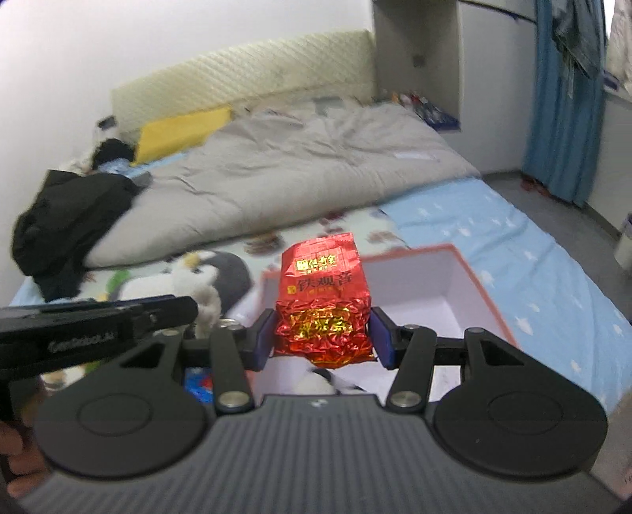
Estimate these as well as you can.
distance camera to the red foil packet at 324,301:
15 cm
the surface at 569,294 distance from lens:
44 cm
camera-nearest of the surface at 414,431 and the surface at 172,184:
the surface at 414,431
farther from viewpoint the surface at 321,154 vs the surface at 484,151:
the surface at 484,151
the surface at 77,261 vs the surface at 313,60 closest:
the surface at 77,261
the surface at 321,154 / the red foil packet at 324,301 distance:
85 cm
